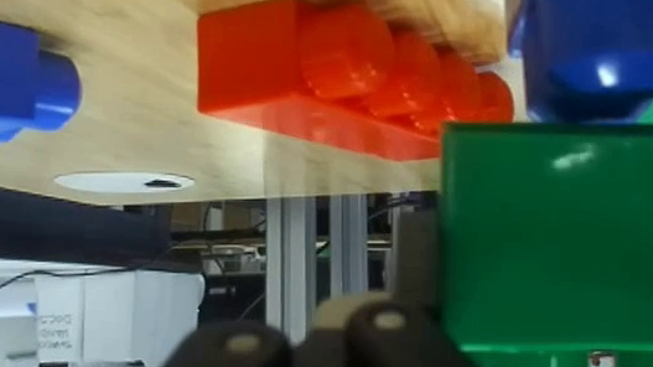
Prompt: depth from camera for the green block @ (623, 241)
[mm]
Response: About 146 mm

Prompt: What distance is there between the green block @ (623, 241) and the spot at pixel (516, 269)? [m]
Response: About 0.019 m

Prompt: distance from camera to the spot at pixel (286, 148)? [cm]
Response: About 54.4 cm

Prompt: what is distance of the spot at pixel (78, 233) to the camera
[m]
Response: About 1.063 m

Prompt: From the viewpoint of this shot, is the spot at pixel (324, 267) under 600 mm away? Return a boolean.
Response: False

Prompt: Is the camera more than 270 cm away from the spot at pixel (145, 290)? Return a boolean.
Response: False

